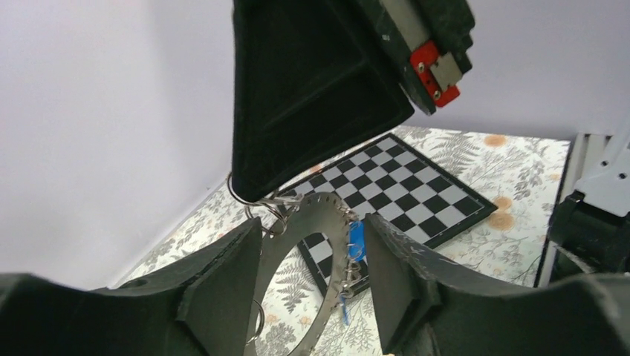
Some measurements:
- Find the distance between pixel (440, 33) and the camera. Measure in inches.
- 3.3 in
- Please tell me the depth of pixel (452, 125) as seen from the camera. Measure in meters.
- 0.740 m
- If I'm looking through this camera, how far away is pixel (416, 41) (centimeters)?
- 8.6 cm
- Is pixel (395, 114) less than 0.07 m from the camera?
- No
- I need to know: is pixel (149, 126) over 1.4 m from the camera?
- No
